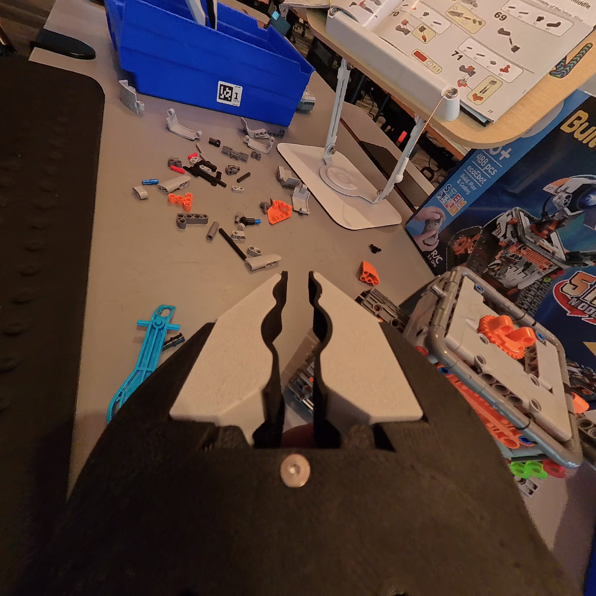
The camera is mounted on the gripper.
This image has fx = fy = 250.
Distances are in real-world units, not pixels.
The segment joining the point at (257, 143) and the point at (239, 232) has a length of 23.2cm.
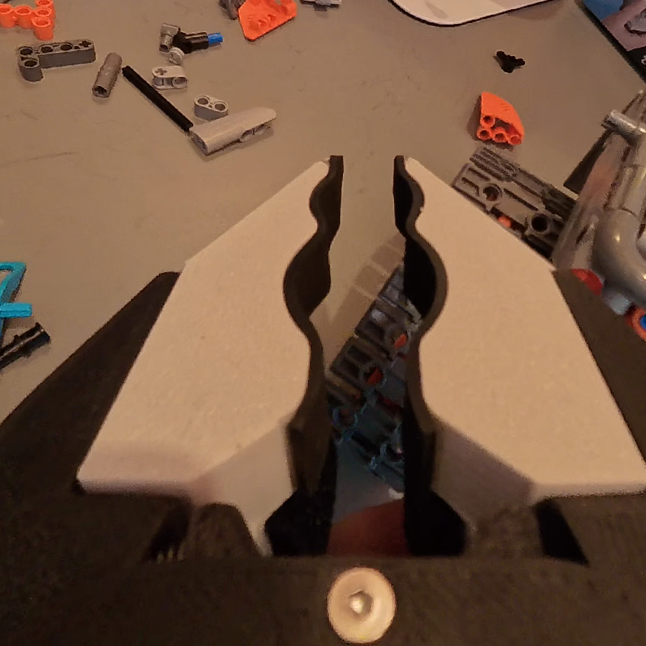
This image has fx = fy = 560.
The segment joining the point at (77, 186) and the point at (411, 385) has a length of 19.2cm.
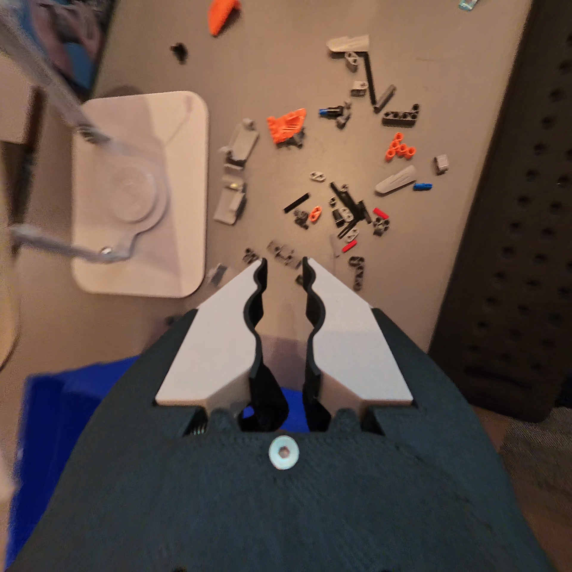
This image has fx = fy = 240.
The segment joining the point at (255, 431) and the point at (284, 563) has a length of 16.9cm.
